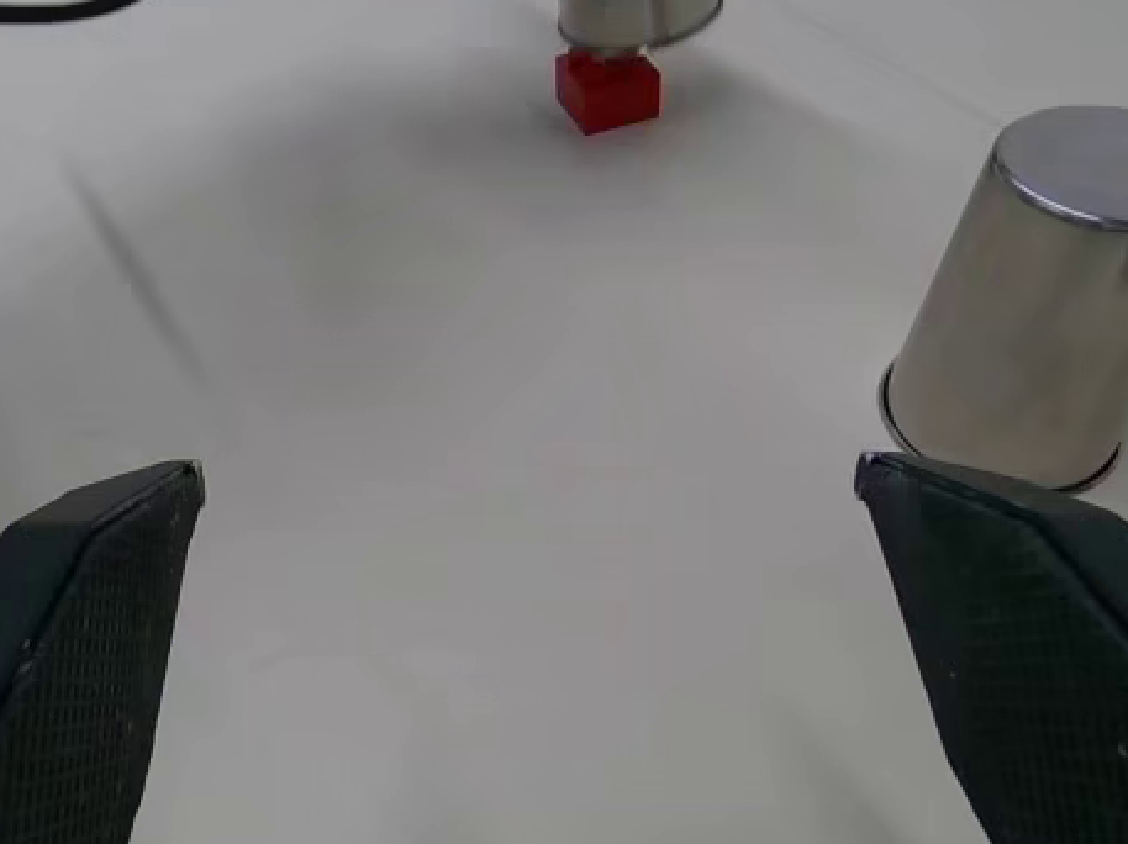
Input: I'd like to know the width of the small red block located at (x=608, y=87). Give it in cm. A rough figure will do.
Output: 3
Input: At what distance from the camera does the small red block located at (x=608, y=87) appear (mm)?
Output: 360
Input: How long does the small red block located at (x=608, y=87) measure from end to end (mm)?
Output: 39
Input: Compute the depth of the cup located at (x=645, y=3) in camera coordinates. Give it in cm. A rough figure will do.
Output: 34
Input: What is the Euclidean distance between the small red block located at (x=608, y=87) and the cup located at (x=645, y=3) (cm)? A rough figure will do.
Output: 3
